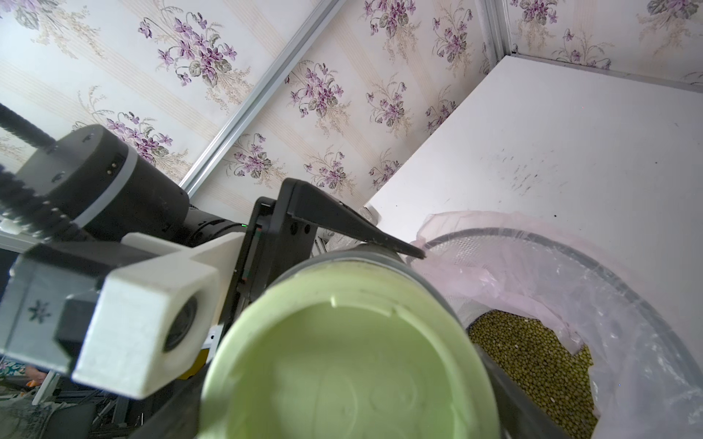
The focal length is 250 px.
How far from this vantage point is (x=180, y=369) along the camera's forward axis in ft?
0.256

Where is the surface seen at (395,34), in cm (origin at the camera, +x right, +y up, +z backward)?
(9.5, 38.9, -56.1)

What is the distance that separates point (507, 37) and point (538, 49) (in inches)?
3.31

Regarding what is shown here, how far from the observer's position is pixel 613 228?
388 millimetres

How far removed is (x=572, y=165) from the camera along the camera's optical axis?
18.02 inches

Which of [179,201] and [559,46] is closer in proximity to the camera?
[179,201]

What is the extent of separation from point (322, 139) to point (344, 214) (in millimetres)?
522

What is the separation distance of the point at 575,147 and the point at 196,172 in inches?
30.10

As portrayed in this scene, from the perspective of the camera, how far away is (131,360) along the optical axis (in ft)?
0.214

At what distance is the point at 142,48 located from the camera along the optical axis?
0.413 m

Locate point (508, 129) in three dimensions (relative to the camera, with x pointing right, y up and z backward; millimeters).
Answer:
(352, 189, -562)

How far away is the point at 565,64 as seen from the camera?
549mm

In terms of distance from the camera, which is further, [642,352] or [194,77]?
[194,77]

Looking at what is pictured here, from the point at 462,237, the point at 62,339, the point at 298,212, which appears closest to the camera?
the point at 62,339

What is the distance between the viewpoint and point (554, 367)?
1.102 ft

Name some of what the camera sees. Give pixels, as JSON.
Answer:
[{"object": "pale green lid", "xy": [343, 361]}]

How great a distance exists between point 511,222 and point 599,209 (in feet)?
1.057

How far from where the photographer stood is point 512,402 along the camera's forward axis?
61 mm
